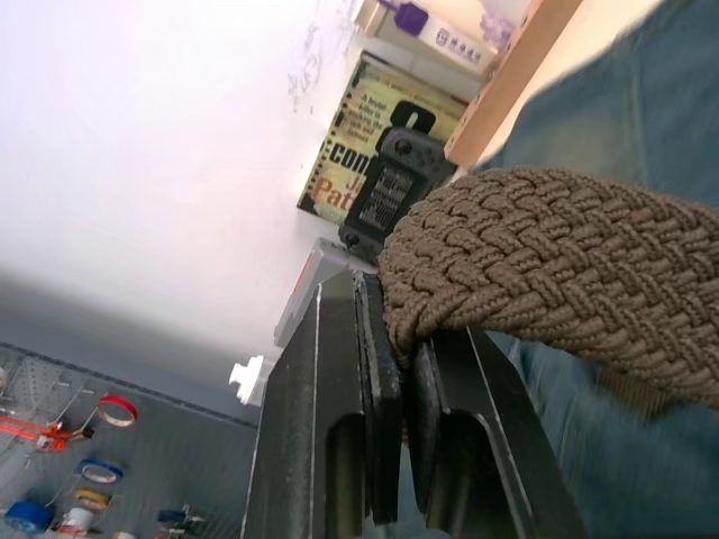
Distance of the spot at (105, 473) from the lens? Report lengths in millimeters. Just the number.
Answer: 1096
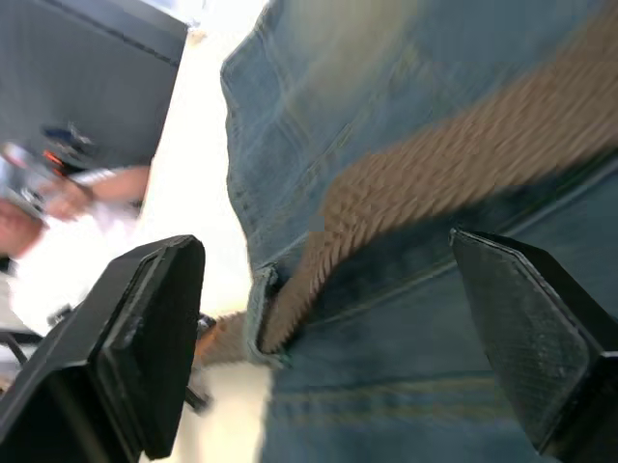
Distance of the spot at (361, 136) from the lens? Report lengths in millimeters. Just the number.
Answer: 204
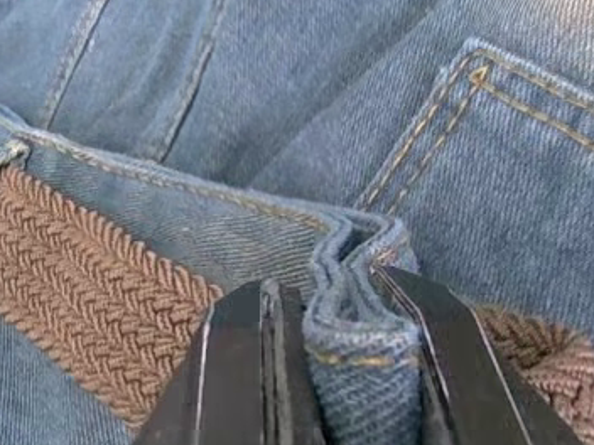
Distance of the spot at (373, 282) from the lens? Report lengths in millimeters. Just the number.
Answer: 89
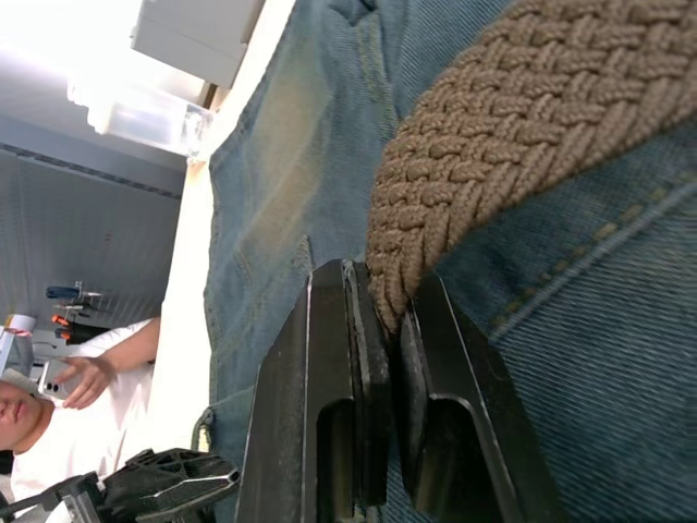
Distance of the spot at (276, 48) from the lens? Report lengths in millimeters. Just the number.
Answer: 369
